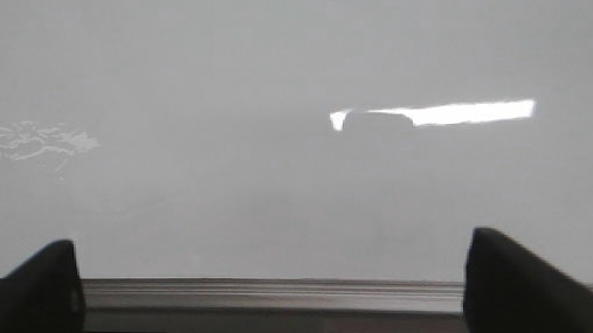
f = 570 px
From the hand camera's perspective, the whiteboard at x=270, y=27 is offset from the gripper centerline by 0.2 cm up.
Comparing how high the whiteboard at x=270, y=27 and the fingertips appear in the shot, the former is higher.
